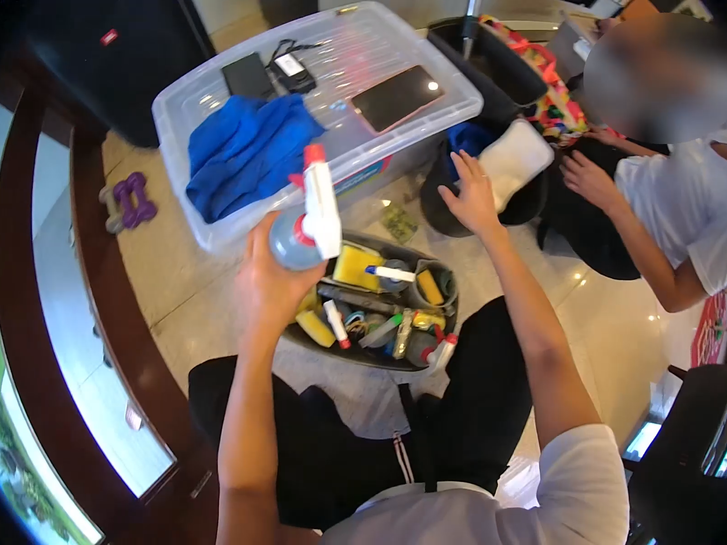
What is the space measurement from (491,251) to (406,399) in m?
0.33

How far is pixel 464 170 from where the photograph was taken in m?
0.42

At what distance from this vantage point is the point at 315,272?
1.014ft

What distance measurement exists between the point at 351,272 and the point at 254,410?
13.74 inches

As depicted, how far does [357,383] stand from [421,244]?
387 mm

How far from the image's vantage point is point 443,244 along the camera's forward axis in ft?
2.32

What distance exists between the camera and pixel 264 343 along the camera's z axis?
0.28 meters

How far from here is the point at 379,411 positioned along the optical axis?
652mm

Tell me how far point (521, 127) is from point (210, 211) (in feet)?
1.91

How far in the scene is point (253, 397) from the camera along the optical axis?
0.869 feet

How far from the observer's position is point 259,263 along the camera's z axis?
284 millimetres

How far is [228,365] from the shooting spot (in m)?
0.32

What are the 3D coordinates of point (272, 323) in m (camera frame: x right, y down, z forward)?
(-0.097, 0.055, 0.284)

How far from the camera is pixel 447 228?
27.67 inches

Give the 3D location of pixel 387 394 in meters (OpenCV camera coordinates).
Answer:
(0.061, 0.311, 0.661)

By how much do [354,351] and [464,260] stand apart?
1.245ft

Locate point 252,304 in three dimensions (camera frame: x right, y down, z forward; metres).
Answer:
(-0.119, 0.035, 0.282)
